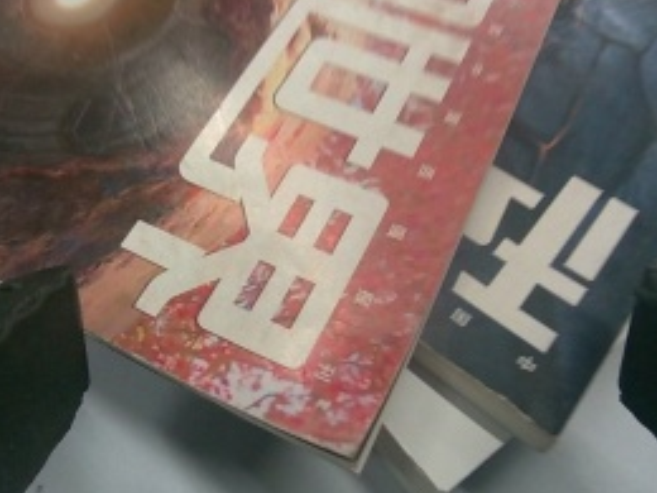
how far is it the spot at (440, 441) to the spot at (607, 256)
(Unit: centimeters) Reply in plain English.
That's roughly 5 cm.
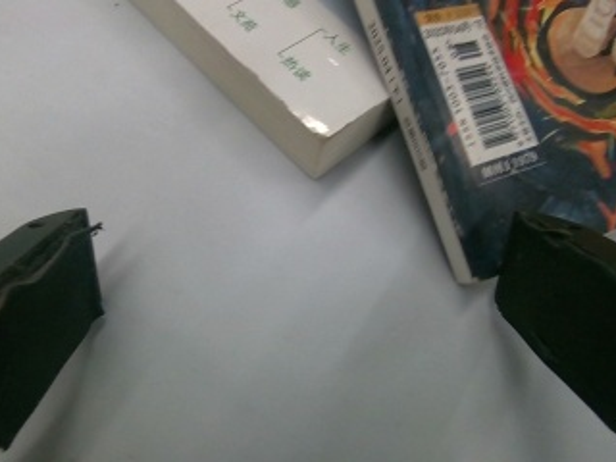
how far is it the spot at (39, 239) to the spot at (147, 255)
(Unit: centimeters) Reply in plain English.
That's roughly 3 cm.
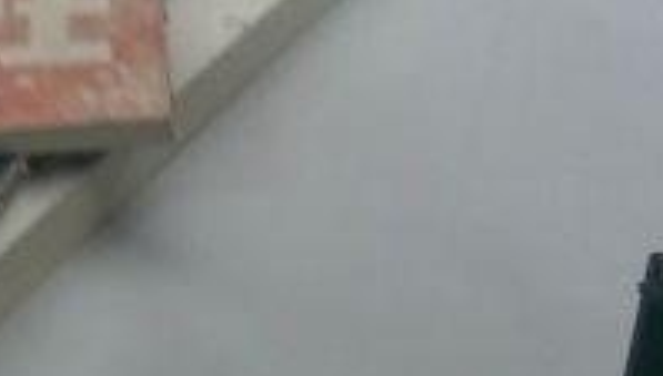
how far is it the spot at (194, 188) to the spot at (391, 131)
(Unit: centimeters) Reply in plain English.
That's roughly 5 cm.
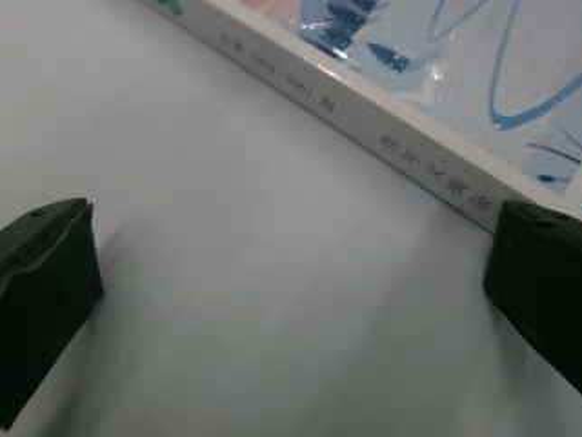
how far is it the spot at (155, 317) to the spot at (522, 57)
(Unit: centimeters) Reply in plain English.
That's roughly 13 cm.
